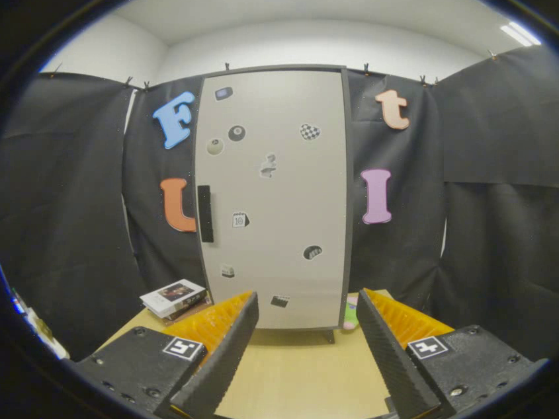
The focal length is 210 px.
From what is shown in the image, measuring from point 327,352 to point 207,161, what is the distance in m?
0.771

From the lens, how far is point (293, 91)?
1.504 ft

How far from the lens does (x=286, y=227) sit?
515 millimetres

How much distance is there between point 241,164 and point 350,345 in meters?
0.751

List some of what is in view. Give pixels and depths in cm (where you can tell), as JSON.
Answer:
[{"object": "pale wooden tabletop", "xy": [296, 380]}, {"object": "tall light-grey shoe cabinet", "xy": [272, 195], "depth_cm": 50.7}]

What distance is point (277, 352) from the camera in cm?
56.5

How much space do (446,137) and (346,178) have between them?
0.902 m

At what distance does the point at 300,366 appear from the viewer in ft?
1.582

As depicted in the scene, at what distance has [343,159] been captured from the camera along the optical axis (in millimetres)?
472

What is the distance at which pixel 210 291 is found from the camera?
1.870 feet

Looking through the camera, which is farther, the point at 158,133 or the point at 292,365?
the point at 158,133

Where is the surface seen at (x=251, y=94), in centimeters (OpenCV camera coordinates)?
(-8.2, -34.1, 47.3)

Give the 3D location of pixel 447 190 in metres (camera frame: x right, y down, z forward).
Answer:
(0.905, -0.120, 0.888)

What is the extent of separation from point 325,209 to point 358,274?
29.94 inches

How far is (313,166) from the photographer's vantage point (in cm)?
48.4

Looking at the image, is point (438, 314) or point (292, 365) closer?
point (292, 365)

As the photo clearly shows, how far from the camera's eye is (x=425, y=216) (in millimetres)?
949
